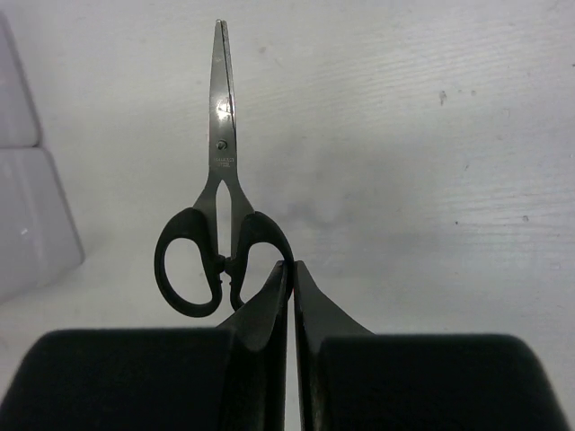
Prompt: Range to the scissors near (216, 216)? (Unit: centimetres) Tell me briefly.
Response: Looking through the camera, the scissors near (216, 216) is about 14.5cm away.

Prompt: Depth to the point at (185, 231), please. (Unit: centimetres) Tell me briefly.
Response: From where the picture was taken, the point at (185, 231) is about 13.5cm away.

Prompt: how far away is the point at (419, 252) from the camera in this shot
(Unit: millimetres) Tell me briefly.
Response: In camera coordinates, the point at (419, 252) has a depth of 205mm.

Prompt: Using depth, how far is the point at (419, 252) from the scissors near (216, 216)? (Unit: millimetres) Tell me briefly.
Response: The vector from the point at (419, 252) to the scissors near (216, 216) has a length of 122mm.

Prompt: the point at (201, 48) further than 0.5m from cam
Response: no

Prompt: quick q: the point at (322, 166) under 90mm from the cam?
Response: no

